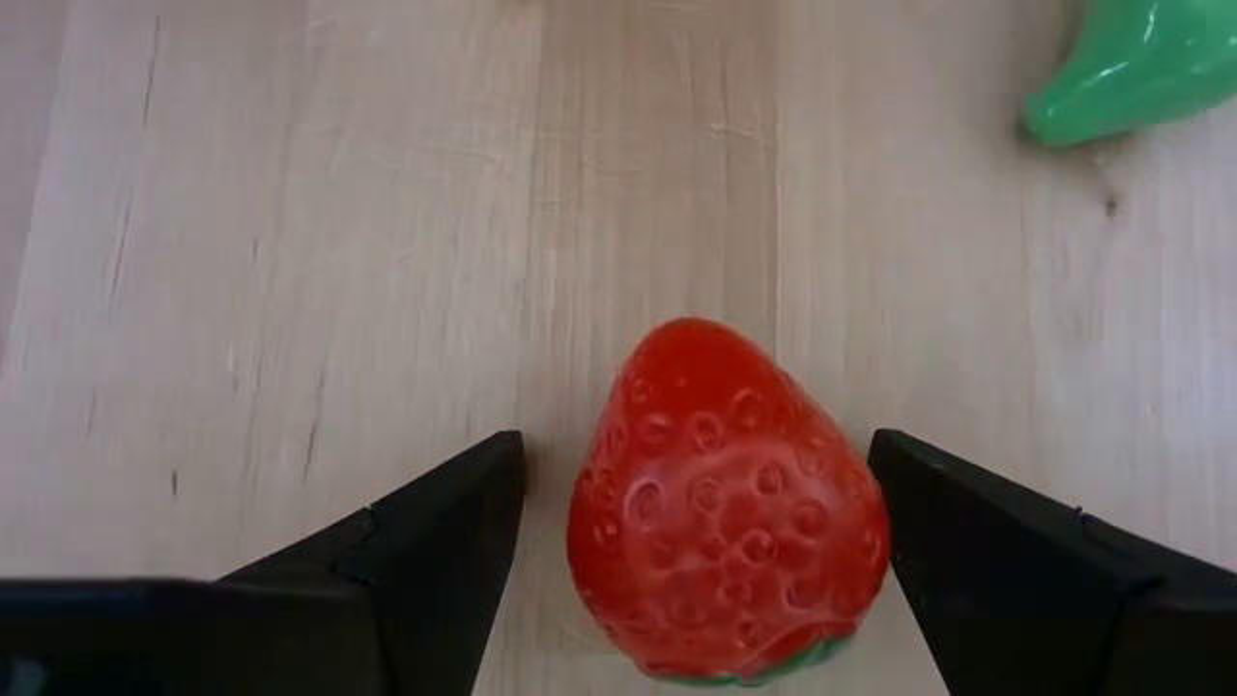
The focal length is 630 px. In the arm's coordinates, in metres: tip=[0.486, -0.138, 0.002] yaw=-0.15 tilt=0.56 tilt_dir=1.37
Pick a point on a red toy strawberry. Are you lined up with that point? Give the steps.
Red toy strawberry: pixel (727, 528)
Spot straight below the gripper: (682, 463)
Offset right in the picture ≈ 0.000 m
Offset up in the picture ≈ -0.009 m
Picture right, in the arm's axes = (cos(yaw), sin(yaw)) = (cos(-0.15), sin(-0.15)) = (0.989, -0.149)
Picture up, in the arm's axes = (-sin(yaw), cos(yaw)) = (0.149, 0.989)
Move = offset right × picture right + offset up × picture up = 0.000 × (0.989, -0.149) + (-0.009) × (0.149, 0.989) = (-0.001, -0.009) m
New position = tip + move = (0.486, -0.138) + (-0.001, -0.009) = (0.485, -0.147) m
Distance to move = √((-0.001)² + (-0.009)²) = 0.009 m
Lined up (within 0.02 m)? 0.009 < 0.02, so yes
